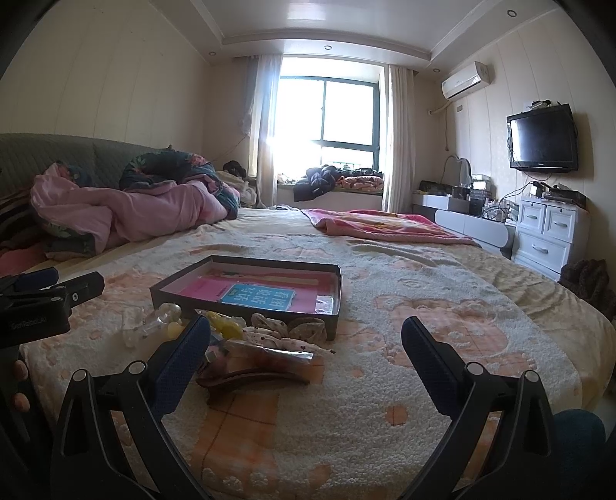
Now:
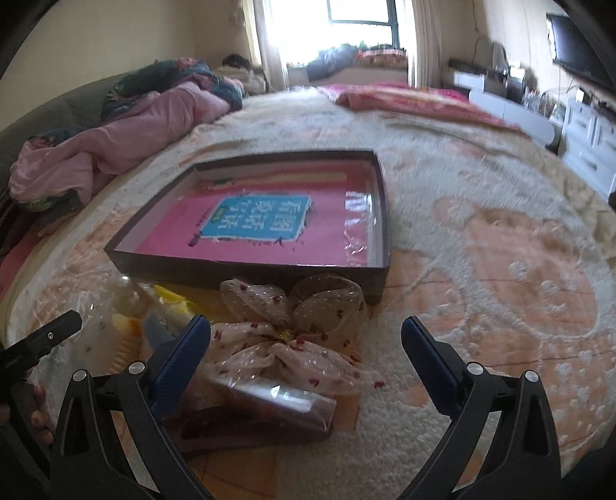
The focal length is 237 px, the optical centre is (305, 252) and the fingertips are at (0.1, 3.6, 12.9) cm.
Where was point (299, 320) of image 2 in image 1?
[292, 334]
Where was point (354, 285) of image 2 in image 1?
[321, 321]
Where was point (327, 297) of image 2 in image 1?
[307, 324]
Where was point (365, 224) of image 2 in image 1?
[328, 308]
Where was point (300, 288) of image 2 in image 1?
[292, 324]
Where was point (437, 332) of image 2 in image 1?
[366, 351]
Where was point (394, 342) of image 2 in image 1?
[341, 352]
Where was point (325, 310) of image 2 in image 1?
[306, 330]
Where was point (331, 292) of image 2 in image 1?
[309, 323]
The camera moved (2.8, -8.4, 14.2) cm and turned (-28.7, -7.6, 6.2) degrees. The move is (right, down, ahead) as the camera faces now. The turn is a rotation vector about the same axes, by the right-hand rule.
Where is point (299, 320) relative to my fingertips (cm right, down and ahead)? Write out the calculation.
Same point in image 1: (292, 334)
Lens distortion: small
Corrected for the turn = (292, 334) rotated by (28.7, 7.6, -6.2) degrees = (326, 211)
Shift in y = 211 − 320 = -109 px
Pixels from centre = 211 − 252 = -41 px
Depth = (focal length × move down − pixels from centre × move ahead) ÷ shift = (237 × (-8.4) − (-41) × 14.2) ÷ (-109) = (-1990.8 − (-582.2)) ÷ (-109) = -1408.6 ÷ (-109) = 12.9 cm
Right of the camera = (x − centre x) × depth ÷ focal length = (299 − 305) × 12.9 ÷ 237 = -0.3 cm
Down from the camera = (y − centre y) × depth ÷ focal length = (320 − 252) × 12.9 ÷ 237 = 3.7 cm
From the fingertips = (right, down, depth) − fingertips = (-0.3, 3.7, 12.9) − (0.1, 3.6, 12.9) = (-0.4, 0.1, 0.0) cm
Is that point where the fingertips would close? yes
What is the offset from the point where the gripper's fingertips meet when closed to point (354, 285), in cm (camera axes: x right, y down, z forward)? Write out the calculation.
Same point in image 1: (321, 321)
Lens distortion: small
Corrected for the turn = (321, 321) rotated by (28.7, 7.6, -6.2) degrees = (354, 196)
Shift in y = 196 − 285 = -89 px
Pixels from centre = 196 − 252 = -56 px
Depth = (focal length × move down − pixels from centre × move ahead) ÷ shift = (237 × (-8.4) − (-56) × 14.2) ÷ (-89) = (-1990.8 − (-795.2)) ÷ (-89) = -1195.6 ÷ (-89) = 13.4 cm
Right of the camera = (x − centre x) × depth ÷ focal length = (354 − 305) × 13.4 ÷ 237 = 2.8 cm
Down from the camera = (y − centre y) × depth ÷ focal length = (285 − 252) × 13.4 ÷ 237 = 1.9 cm
From the fingertips = (right, down, depth) − fingertips = (2.8, 1.9, 13.4) − (0.1, 3.6, 12.9) = (2.7, -1.7, 0.5) cm
Is that point where the fingertips would close? maybe
